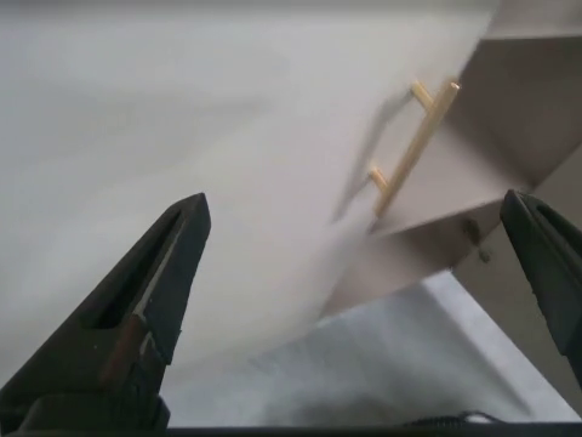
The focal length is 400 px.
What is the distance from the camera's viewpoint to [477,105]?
67.6 centimetres

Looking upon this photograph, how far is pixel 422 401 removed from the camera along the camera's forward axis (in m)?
0.788

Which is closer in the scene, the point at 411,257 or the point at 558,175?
the point at 558,175

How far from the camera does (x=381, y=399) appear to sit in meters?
0.773

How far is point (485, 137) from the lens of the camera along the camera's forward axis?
0.659 meters

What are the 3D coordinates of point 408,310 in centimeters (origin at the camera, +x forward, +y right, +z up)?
(88.4, 27.0, -21.1)

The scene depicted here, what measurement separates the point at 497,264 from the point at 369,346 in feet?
1.030

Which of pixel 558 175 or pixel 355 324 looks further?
pixel 355 324

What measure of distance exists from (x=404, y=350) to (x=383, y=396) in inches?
4.38

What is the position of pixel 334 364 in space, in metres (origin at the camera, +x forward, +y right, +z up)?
(0.791, 0.088, -0.297)

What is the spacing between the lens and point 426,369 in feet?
2.712

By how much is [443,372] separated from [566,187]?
1.557 feet

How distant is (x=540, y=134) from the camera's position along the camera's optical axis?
0.596 meters

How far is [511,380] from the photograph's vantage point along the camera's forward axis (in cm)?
85.8

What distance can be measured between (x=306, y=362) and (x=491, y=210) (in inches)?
18.50

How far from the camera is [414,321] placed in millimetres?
876

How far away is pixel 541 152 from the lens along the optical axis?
0.602 metres

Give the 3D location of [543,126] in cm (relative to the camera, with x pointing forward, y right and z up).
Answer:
(58.8, 40.1, 14.6)

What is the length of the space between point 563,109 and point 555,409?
2.320 feet

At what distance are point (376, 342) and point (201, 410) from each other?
371 mm
